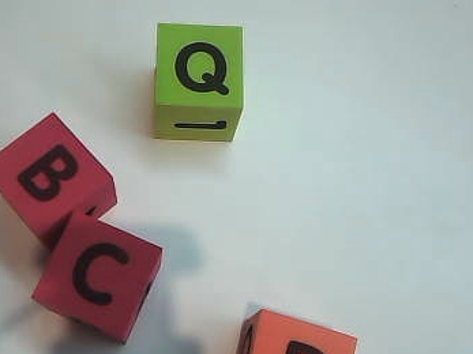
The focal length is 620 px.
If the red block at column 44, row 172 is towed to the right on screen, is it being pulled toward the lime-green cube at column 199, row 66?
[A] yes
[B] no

A

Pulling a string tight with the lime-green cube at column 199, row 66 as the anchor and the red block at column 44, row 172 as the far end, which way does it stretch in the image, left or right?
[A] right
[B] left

B

